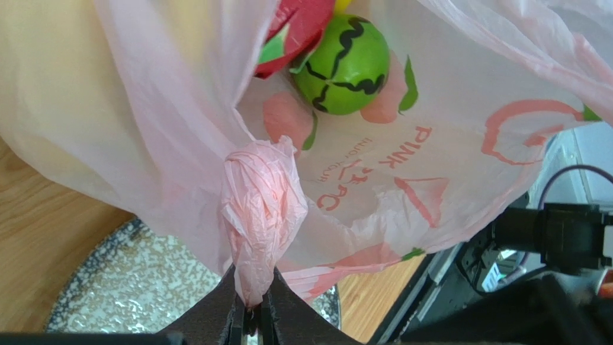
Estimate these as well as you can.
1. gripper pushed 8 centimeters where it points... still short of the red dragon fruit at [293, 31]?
Yep
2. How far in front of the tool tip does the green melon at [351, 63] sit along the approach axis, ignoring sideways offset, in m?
0.205 meters
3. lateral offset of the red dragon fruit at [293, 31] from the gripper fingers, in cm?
2.5 centimeters right
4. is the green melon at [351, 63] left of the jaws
Nope
